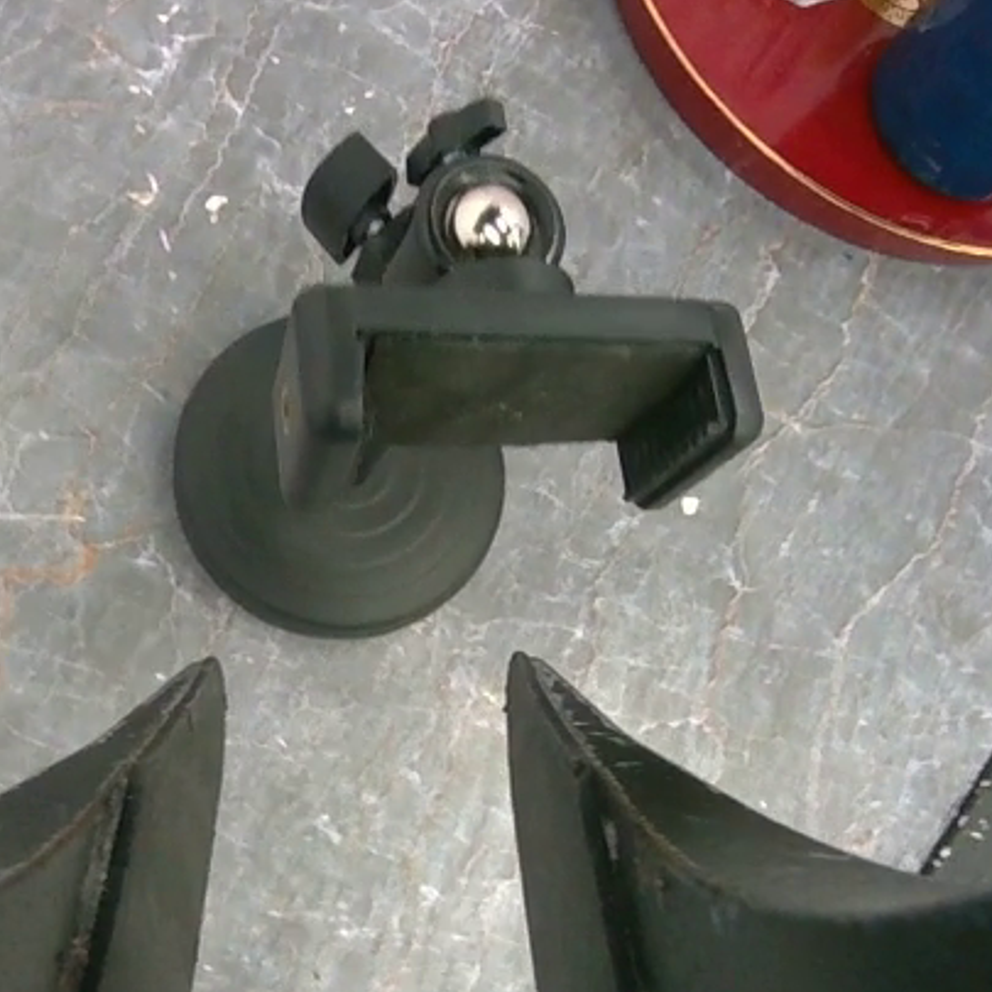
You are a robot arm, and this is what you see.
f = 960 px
With the gripper as reference, the red tray seen at (762, 74) sits to the right.
Laterally, the black folding phone stand seen at (339, 461) lies away from the gripper tips by 0.004 metres to the left.
The distance separating the black round-based stand seen at (366, 564) from the fingertips is 0.164 metres.
